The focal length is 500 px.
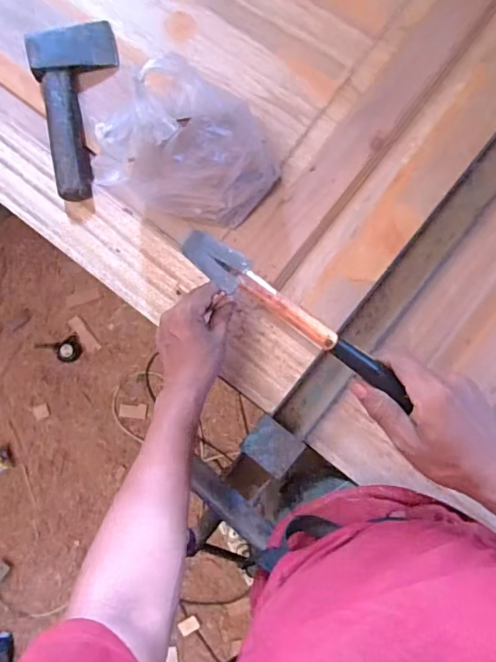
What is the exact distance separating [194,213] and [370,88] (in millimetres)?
296

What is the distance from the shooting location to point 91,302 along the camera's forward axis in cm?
174.3

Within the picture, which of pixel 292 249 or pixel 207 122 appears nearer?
pixel 207 122

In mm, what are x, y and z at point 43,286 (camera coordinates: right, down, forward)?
(-683, -148, 1653)

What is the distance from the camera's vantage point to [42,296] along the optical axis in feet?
5.39

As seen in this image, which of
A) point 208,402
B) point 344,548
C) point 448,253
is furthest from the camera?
point 208,402

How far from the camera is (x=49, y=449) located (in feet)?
4.95

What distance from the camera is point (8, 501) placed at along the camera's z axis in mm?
1601

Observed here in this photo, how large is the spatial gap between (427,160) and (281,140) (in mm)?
193

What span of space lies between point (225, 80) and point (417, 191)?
1.004 ft

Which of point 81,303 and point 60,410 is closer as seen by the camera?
point 60,410

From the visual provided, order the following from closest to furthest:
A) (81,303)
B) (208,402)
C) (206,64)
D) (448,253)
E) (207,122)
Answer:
(207,122) → (448,253) → (206,64) → (208,402) → (81,303)

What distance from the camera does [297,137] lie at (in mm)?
675

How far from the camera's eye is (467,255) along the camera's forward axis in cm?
62.9

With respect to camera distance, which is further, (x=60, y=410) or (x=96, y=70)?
(x=60, y=410)

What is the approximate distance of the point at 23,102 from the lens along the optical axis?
0.73 metres

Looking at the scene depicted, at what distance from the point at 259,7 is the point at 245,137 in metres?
0.27

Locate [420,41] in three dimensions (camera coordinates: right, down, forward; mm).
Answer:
(235, -394, 676)

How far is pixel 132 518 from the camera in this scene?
0.41 metres

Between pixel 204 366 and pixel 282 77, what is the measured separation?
43.2 centimetres

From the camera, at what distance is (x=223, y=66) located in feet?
2.28

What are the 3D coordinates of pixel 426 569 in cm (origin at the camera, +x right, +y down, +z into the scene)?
(12.0, 16.1, 33.4)

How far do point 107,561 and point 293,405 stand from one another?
0.978 feet
